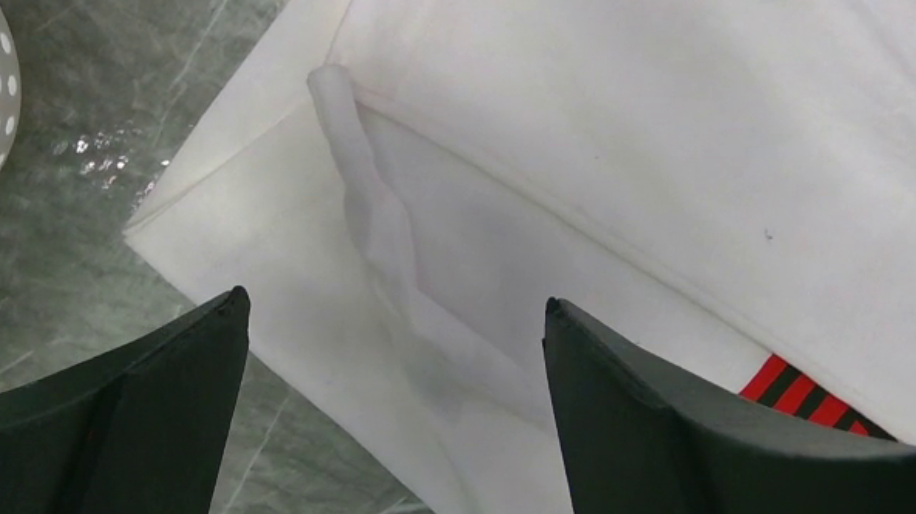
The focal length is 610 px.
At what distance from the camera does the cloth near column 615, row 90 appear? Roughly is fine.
8 inches
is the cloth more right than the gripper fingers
yes
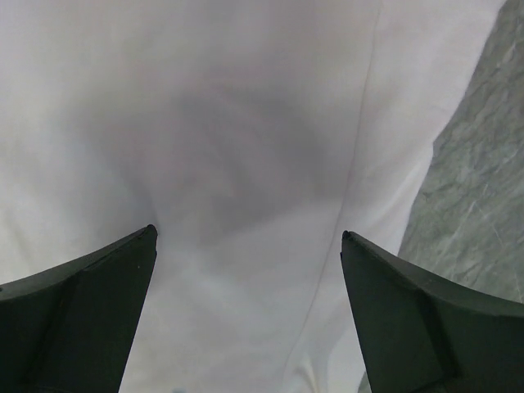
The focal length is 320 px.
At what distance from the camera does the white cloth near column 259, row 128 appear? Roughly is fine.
6 inches
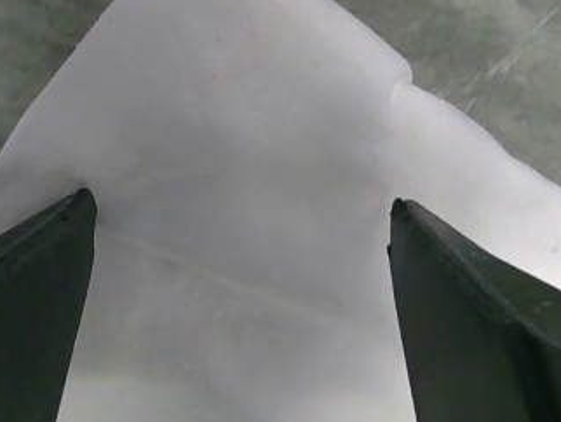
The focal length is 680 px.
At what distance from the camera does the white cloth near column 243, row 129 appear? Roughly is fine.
6 inches
